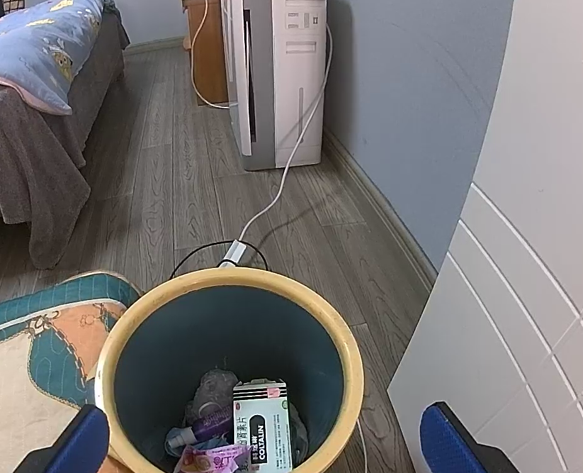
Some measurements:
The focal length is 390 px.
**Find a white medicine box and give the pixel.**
(262,439)

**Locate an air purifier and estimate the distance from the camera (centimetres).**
(283,75), 98.5 cm

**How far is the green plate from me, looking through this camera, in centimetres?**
not in this picture

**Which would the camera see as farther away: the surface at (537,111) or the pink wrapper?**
the pink wrapper

